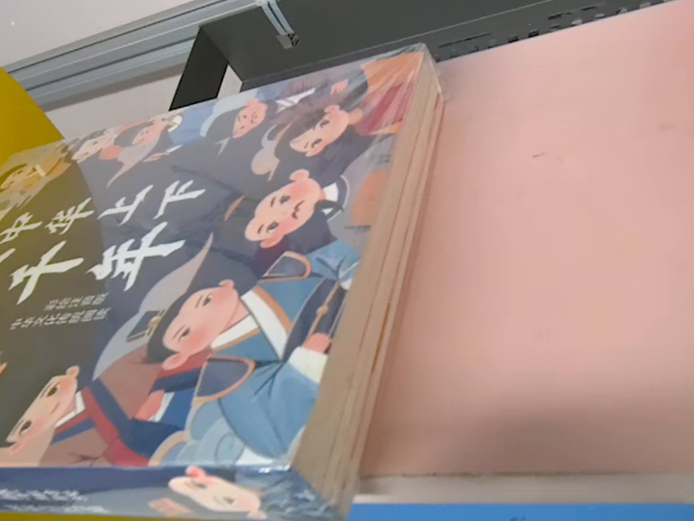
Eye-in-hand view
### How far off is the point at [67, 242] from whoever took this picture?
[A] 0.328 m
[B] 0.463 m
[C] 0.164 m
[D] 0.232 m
[D]

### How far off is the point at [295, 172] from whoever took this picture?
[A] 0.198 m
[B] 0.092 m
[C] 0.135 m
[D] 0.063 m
[A]

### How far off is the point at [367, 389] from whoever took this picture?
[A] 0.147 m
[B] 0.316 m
[A]

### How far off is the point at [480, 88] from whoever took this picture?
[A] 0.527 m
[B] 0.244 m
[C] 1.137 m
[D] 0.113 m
[B]

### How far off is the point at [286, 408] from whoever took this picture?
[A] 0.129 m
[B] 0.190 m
[A]

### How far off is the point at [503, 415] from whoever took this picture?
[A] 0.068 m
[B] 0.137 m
[B]

